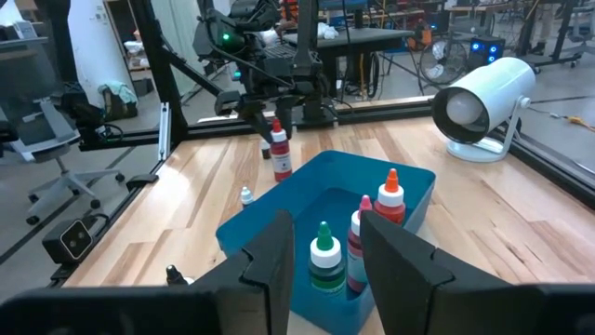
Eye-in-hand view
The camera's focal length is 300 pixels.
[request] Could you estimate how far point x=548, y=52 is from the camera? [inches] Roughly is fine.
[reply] Roughly 156 inches.
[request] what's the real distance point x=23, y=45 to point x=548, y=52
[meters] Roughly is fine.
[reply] Looks like 5.52 meters.
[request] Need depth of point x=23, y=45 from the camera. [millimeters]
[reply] 1905 millimeters or so.
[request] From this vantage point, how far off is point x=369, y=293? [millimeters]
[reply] 275 millimeters.
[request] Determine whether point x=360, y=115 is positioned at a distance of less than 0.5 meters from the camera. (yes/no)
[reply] no
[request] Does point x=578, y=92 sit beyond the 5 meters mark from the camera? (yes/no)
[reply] no
